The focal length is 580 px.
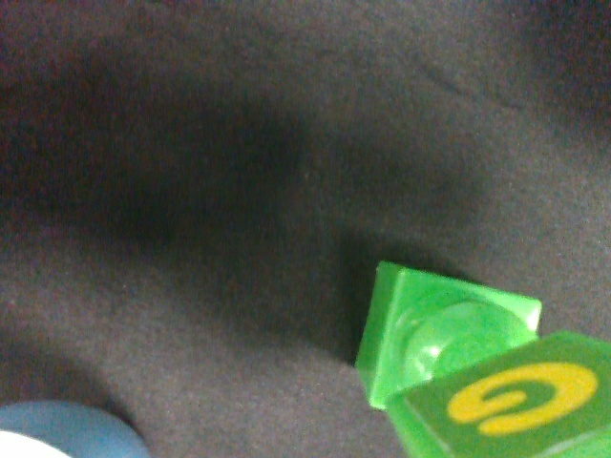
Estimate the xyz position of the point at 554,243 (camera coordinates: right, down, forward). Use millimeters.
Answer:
(68, 4, 161)

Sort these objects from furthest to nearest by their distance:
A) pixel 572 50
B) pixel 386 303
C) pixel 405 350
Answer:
pixel 572 50
pixel 386 303
pixel 405 350

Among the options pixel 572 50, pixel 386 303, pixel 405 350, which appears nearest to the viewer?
pixel 405 350

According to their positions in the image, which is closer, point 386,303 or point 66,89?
point 386,303

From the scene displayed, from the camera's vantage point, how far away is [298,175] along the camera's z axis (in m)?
0.16

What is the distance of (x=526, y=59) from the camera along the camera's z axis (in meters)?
0.16

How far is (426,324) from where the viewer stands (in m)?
0.11

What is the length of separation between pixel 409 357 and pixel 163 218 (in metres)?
0.08

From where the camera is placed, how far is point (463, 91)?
0.528ft

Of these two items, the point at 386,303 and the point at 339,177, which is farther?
the point at 339,177

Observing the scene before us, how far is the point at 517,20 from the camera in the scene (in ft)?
0.53

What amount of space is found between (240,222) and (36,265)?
58 mm

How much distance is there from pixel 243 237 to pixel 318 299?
27mm

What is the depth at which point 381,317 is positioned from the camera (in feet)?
0.45

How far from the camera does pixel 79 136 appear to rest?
163 millimetres

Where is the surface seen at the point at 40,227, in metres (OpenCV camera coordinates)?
(-0.074, -0.001, 0.163)

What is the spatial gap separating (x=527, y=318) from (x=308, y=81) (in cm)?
8.5

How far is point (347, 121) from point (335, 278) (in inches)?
1.73

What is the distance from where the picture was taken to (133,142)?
0.534 feet

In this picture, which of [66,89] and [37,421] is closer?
[37,421]

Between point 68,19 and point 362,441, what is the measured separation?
0.469 ft

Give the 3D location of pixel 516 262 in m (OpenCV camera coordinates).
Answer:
(0.058, 0.009, 0.161)

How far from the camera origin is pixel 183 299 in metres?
0.16
